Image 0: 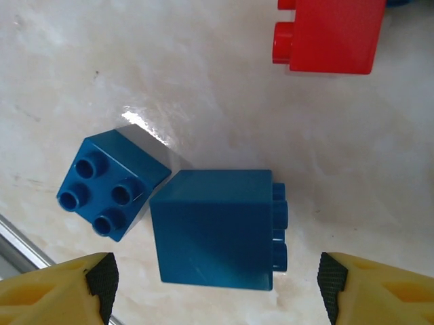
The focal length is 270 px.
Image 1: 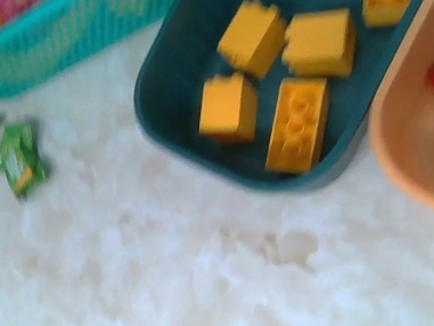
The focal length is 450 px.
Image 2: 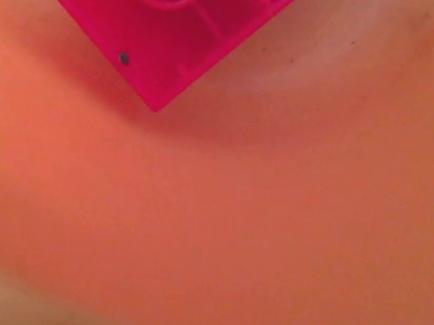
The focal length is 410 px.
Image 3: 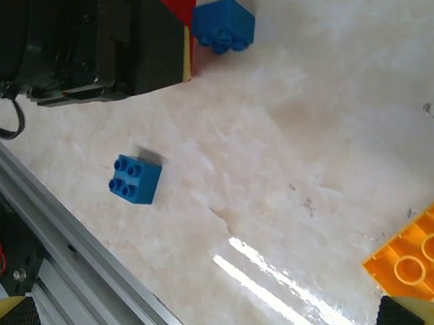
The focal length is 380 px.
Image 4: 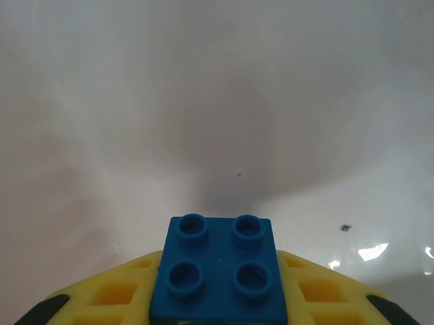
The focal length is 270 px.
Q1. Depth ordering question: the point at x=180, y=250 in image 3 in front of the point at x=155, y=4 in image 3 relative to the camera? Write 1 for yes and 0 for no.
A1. 0

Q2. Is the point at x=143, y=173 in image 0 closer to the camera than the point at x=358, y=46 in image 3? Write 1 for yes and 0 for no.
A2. 1

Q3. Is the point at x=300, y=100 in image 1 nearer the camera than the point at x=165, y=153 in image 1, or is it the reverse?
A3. the point at x=300, y=100 in image 1

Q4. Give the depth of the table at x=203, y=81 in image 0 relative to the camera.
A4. approx. 10.1 cm

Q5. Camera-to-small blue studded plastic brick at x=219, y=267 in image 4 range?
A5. approx. 7.2 cm

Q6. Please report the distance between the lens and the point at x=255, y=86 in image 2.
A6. approx. 8.7 cm

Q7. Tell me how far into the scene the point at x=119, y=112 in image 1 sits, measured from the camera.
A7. approx. 42.1 cm

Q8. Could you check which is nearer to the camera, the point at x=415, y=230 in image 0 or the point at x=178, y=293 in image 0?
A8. the point at x=415, y=230 in image 0

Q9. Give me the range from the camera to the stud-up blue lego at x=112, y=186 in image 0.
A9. approx. 9.8 cm

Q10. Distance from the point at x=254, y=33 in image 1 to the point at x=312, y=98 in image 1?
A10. approx. 6.7 cm

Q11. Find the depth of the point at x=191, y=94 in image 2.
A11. approx. 8.2 cm

